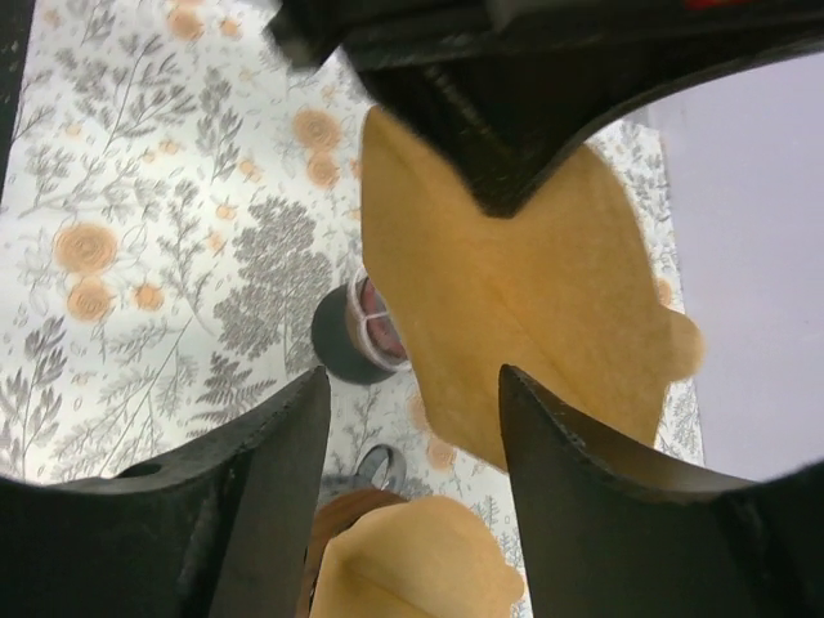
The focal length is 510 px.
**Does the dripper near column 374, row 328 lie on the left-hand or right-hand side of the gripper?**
Left

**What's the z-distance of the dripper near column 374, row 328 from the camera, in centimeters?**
~31.4 cm

